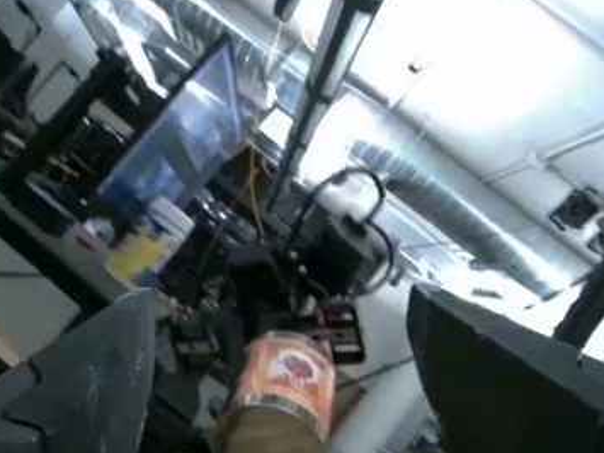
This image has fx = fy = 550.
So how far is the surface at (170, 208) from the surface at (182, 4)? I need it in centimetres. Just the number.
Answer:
373.9
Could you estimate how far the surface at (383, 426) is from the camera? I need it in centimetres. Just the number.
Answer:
452.6
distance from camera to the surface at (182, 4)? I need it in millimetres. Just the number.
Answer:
4431
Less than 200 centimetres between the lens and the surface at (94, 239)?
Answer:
Yes
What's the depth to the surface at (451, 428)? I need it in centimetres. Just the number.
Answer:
9.5
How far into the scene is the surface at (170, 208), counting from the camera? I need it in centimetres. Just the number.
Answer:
123.1
